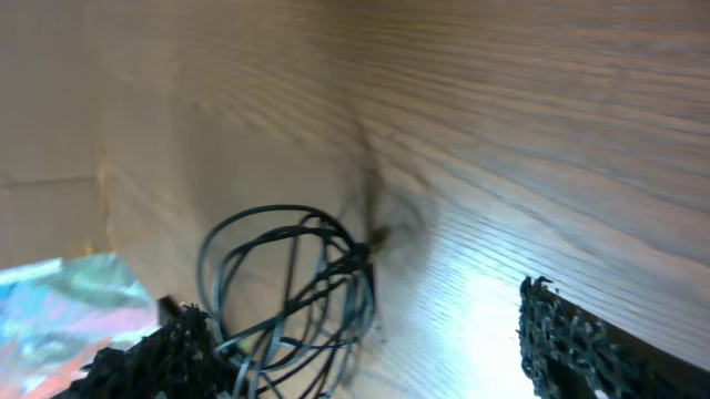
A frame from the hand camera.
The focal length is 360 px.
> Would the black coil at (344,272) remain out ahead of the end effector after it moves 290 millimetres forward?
No.
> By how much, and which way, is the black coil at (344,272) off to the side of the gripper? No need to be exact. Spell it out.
Eight millimetres to the left.
